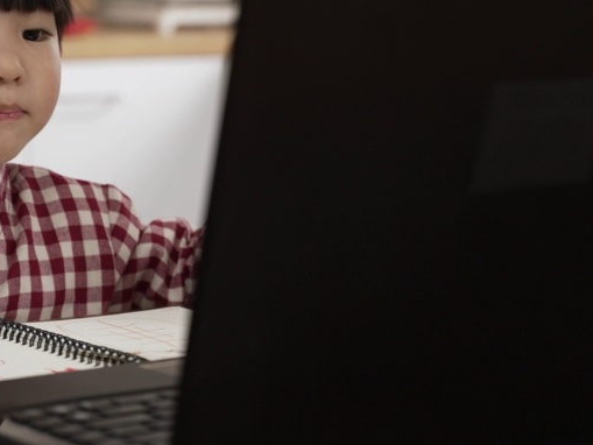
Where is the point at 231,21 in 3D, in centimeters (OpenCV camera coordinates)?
(-15, -45, 347)

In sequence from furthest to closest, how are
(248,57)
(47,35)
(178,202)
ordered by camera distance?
(178,202)
(47,35)
(248,57)

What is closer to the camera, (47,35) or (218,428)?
(218,428)

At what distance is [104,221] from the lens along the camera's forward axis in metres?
1.28

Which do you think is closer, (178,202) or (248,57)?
(248,57)

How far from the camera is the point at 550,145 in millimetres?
639

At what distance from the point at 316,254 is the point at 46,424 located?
0.20 m

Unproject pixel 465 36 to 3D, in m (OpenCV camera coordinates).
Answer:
(0.06, -0.07, 0.59)

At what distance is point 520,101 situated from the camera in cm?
62

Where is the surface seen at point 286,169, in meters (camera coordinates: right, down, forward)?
(0.00, -0.02, 0.56)

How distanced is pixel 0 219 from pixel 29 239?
0.03 metres

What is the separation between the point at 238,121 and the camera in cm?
54

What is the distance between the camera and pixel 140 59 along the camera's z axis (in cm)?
311

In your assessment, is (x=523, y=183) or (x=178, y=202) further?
(x=178, y=202)

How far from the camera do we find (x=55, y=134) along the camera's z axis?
9.84ft

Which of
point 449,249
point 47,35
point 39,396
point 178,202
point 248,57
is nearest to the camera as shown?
point 248,57

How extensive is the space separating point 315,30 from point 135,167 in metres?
2.62

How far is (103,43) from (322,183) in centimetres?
251

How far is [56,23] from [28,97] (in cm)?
9

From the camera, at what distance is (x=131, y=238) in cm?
129

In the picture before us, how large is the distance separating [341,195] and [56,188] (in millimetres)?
734

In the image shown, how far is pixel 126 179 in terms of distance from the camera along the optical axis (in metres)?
3.13

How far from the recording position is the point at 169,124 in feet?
10.4
